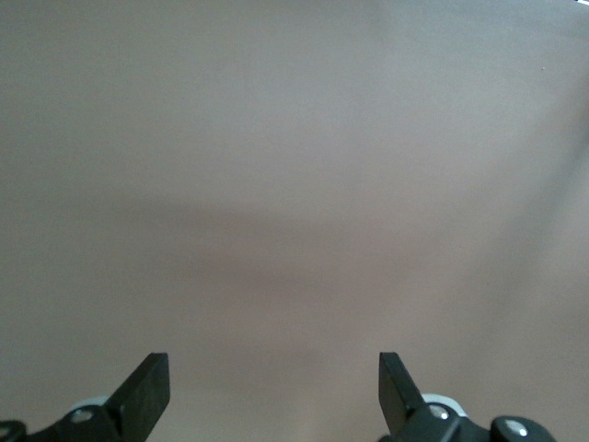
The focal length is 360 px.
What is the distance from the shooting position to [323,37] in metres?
0.51

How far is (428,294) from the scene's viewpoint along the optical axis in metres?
0.61

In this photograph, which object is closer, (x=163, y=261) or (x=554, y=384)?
(x=163, y=261)

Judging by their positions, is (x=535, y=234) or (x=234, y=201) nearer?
(x=234, y=201)

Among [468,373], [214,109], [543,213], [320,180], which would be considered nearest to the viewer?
[214,109]

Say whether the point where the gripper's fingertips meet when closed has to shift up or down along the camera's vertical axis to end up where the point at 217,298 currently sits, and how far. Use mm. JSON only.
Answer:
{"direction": "down", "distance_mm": 56}

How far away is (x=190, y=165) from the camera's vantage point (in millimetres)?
526

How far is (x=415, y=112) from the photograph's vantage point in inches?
21.26

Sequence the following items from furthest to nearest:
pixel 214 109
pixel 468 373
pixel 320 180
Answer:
1. pixel 468 373
2. pixel 320 180
3. pixel 214 109

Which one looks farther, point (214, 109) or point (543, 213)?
point (543, 213)

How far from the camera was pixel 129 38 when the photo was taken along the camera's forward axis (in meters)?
0.48

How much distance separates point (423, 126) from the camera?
0.55m

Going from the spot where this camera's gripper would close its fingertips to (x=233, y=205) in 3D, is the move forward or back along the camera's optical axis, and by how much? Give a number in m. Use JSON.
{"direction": "forward", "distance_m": 0.380}

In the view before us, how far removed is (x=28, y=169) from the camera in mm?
505

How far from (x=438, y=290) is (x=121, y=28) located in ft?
2.05

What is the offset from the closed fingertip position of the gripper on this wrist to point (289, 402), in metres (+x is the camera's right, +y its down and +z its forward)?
(-0.004, 0.251, 0.461)

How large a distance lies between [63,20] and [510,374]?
0.91 m

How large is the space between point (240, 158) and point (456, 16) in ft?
1.24

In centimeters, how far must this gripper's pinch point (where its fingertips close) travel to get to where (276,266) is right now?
40.7

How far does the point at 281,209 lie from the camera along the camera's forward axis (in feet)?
1.81

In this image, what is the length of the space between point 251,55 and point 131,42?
0.540 ft

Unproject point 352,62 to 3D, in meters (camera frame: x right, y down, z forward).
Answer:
(0.081, -0.237, 0.517)

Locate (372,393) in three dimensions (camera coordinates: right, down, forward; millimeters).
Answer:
(134, 303, 637)

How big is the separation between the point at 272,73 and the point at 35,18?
1.043ft

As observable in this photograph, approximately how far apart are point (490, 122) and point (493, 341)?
1.258 ft

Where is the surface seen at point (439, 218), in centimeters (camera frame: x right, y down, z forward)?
(23.2, -1.0, 58.0)

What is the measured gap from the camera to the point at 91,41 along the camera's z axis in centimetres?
48.0
